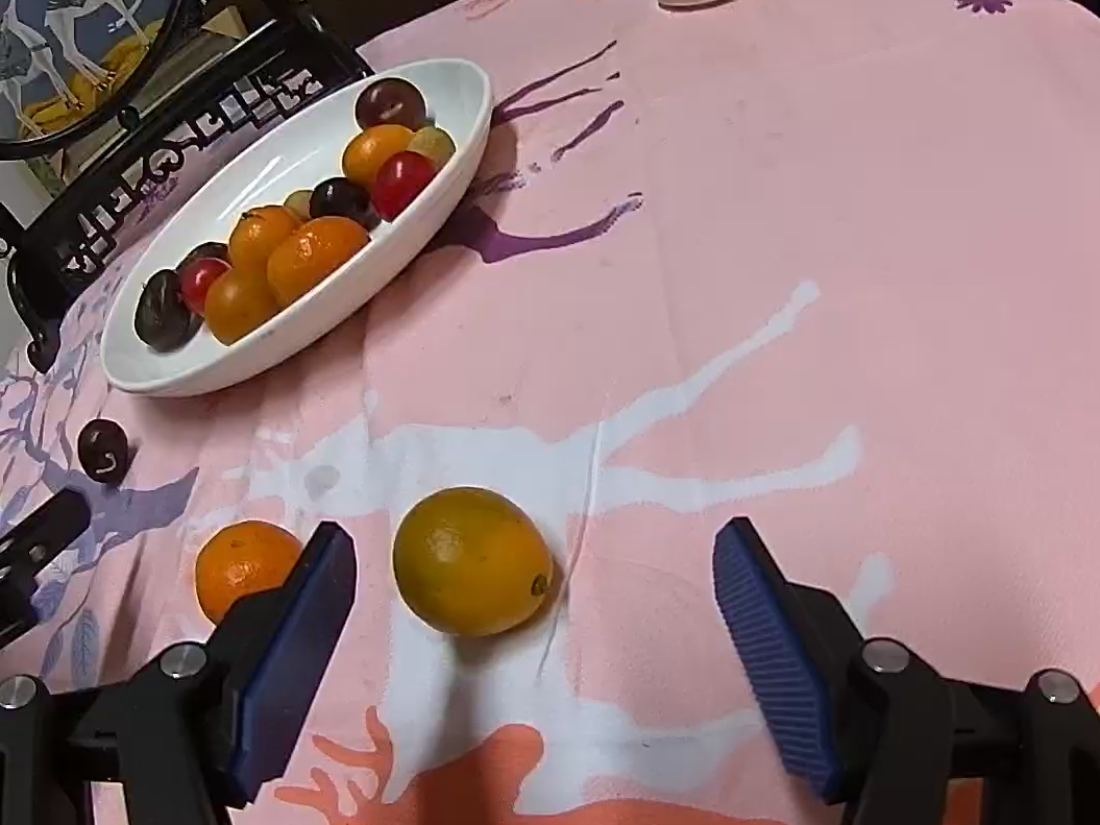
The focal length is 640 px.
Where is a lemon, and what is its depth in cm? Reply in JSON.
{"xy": [472, 559], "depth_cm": 13.7}
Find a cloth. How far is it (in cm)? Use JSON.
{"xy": [915, 312], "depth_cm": 15.5}
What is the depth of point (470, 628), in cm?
13.8
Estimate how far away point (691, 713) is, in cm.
12.0
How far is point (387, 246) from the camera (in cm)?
22.9
